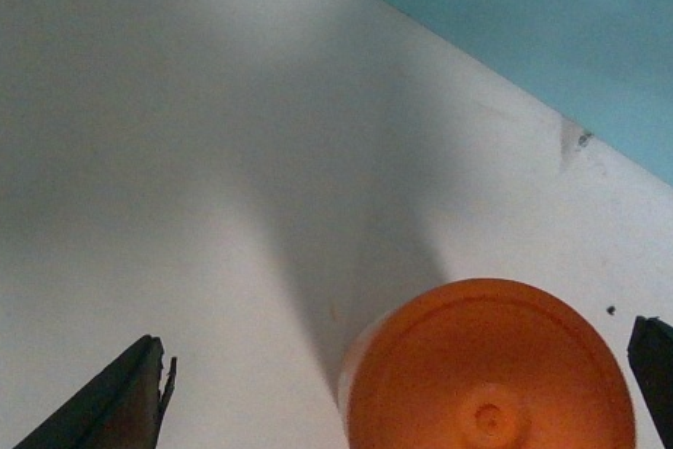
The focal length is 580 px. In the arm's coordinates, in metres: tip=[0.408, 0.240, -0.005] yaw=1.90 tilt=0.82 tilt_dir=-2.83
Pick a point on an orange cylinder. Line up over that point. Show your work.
Orange cylinder: at (485, 416)
Where the gripper would land: (372, 341)
Error right in the picture ≈ 0.017 m
Error up in the picture ≈ -0.012 m
Picture right, in the arm's axes = (cos(yaw), sin(yaw)) = (cos(1.90), sin(1.90)) = (-0.323, 0.946)
Picture up, in the arm's axes = (-sin(yaw), cos(yaw)) = (-0.946, -0.323)
Move = error right · picture right + error up · picture up = 0.017 · (-0.323, 0.946) + (-0.012) · (-0.946, -0.323) = (0.006, 0.020) m
Goal = tip + move = (0.408, 0.240) + (0.006, 0.020) = (0.414, 0.260) m
Distance to move = √(0.006² + 0.020²) = 0.021 m
Lined up before moving (within 0.02 m)? 0.021 ≥ 0.02, so no
